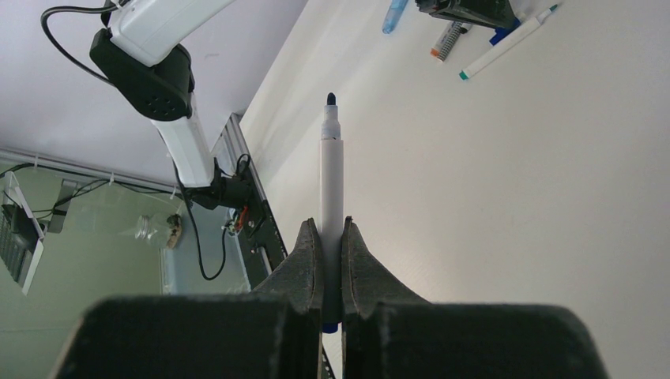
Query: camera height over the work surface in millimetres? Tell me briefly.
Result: The lens's height over the work surface is 343 mm.
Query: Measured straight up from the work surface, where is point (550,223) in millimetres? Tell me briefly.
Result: Point (550,223) is 0 mm above the work surface.
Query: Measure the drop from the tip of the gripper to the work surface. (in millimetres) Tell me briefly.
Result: The tool tip's height over the work surface is 245 mm.
